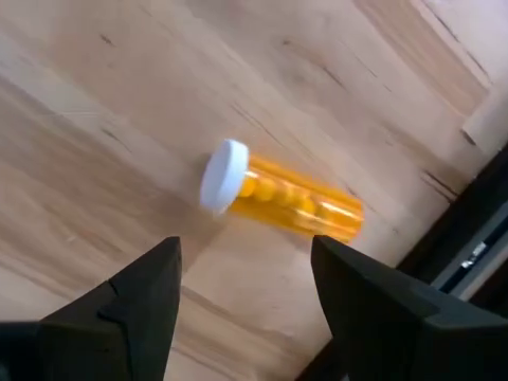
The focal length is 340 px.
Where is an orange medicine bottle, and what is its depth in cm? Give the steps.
Position in the image: (291, 203)
Edges: (205, 168), (354, 238)
Size in pixels = √((354 - 205)² + (238 - 168)²) = 165 px
Real size ≈ 7.0 cm
Depth = focal length · real size / size in pixels = 340 · 7.0 / 165 = 14.4 cm
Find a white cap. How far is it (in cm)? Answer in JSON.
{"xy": [223, 174], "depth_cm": 11.8}
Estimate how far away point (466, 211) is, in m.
0.163
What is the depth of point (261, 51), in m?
0.134
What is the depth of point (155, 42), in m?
0.126
